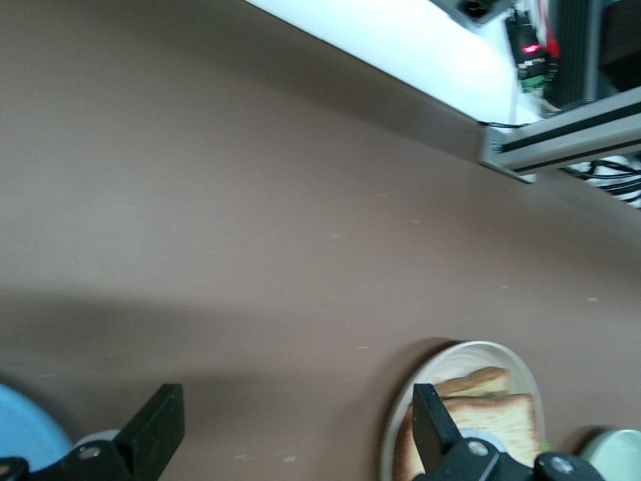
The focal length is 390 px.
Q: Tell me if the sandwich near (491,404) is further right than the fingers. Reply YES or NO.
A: YES
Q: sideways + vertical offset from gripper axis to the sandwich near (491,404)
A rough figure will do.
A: Right: 17 centimetres, down: 11 centimetres
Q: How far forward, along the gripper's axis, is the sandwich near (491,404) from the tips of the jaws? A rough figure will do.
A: Around 20 centimetres
